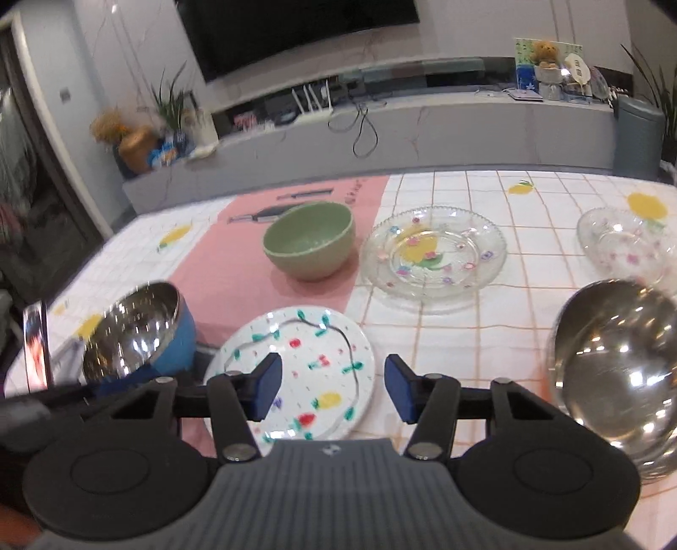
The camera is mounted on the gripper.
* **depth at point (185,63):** 1.430 meters.
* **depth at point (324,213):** 0.339 meters.
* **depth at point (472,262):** 0.285 meters.
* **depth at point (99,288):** 0.493 meters.
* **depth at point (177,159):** 1.736 meters.
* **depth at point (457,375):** 0.211 meters.
